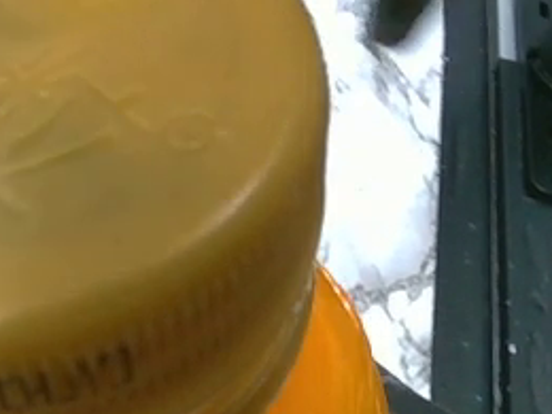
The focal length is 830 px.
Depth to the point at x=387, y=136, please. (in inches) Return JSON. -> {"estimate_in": 18.9}
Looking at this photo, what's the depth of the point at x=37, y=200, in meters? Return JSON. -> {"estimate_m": 0.040}
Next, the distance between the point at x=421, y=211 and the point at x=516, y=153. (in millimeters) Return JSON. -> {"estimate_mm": 77}
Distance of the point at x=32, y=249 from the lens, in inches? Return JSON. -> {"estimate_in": 1.5}
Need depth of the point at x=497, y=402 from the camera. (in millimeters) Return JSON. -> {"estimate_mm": 399}
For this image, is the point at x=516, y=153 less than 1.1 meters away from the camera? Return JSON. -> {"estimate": true}
